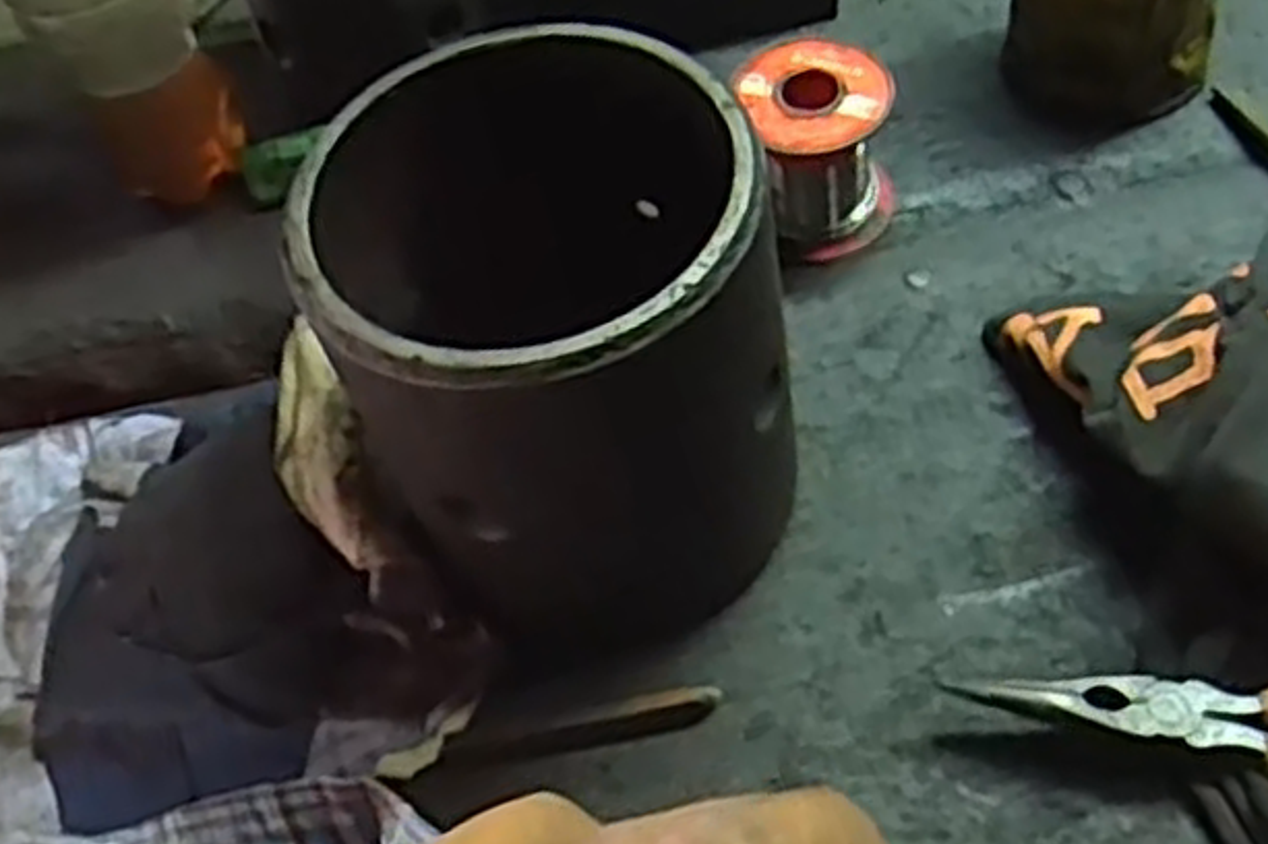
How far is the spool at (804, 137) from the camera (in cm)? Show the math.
Edges: (813, 37), (813, 264)
Actual size ~ 7.7 cm
Size in pixels = 264 - 37 = 227 px
Focal length ~ 1370 px
Distance = focal length * actual size / size in pixels = 1370 * 7.7 / 227 = 46.5 cm
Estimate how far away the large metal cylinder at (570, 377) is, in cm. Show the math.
Edges: (546, 22), (546, 656)
Actual size ~ 16.8 cm
Size in pixels = 656 - 22 = 634 px
Distance = focal length * actual size / size in pixels = 1370 * 16.8 / 634 = 36.3 cm
